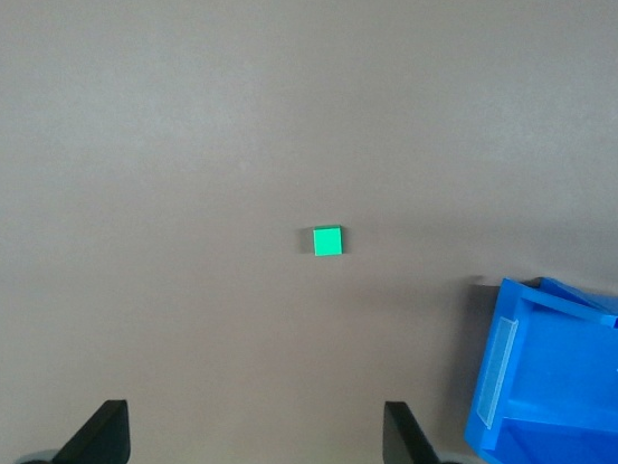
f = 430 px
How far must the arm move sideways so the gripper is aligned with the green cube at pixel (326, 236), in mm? right 67 millimeters
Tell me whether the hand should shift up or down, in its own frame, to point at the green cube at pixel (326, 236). up
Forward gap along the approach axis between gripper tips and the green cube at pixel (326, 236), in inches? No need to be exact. approx. 17 inches
